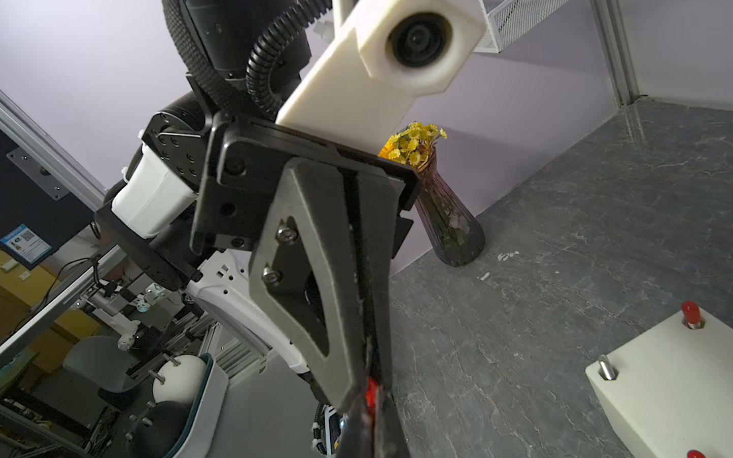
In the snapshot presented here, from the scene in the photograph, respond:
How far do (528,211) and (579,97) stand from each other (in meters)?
0.280

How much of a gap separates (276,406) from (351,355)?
26.78 inches

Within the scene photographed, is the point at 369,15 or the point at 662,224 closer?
the point at 369,15

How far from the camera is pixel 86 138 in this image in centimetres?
62.9

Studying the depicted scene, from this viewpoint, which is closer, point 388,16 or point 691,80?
point 388,16

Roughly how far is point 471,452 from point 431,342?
0.579 feet

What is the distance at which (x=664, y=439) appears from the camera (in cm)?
24.7

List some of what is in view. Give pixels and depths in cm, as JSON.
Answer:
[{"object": "white box", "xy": [721, 424], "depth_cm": 23.6}]

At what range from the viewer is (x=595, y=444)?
1.176 ft

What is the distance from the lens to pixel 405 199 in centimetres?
17.1

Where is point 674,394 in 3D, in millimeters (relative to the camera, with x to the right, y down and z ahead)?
(237, 119, 262)

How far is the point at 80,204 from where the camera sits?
2.417ft

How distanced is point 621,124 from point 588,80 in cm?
11.5

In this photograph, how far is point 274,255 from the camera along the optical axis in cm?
12.8

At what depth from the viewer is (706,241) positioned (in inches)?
17.14

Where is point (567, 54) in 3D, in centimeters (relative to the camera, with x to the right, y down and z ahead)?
(41.6, -33.7, 70.1)

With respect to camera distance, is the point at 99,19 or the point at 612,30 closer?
the point at 99,19

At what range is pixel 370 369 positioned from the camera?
0.342 ft
